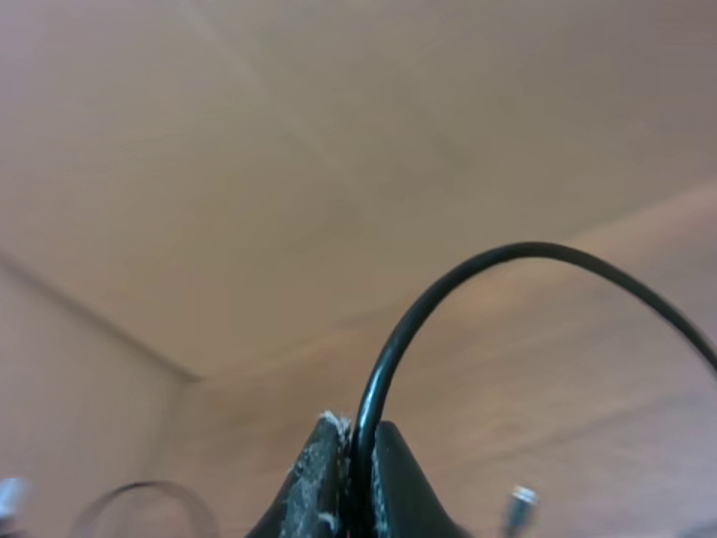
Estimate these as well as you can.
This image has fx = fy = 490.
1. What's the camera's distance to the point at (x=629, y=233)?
58.4cm
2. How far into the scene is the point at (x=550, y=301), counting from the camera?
60.5cm
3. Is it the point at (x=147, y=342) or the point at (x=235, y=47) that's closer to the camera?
the point at (x=235, y=47)
